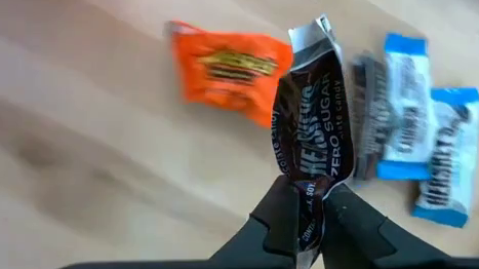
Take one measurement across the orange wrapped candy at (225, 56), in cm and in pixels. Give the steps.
Real size ≈ 4.5 cm
Edges: (209, 105), (234, 31)
Size in the image = √((234 - 209)² + (105 - 31)²) = 78 px
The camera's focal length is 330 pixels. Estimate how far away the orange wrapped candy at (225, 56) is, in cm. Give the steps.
Distance = focal length × real size / size in the image = 330 × 4.5 / 78 = 19.0 cm
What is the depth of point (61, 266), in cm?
21.6
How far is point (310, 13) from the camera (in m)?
0.213
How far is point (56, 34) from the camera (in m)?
0.202
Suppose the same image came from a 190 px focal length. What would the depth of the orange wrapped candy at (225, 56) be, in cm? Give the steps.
Distance = focal length × real size / size in the image = 190 × 4.5 / 78 = 11.0 cm
